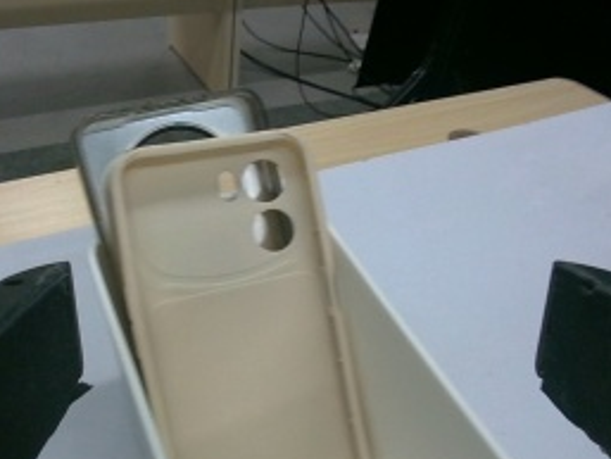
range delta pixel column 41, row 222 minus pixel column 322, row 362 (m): 0.149
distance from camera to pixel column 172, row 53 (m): 2.109
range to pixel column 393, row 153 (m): 0.498
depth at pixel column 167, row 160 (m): 0.198
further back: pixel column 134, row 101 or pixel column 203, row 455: pixel column 134, row 101
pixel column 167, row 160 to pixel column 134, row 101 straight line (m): 1.738
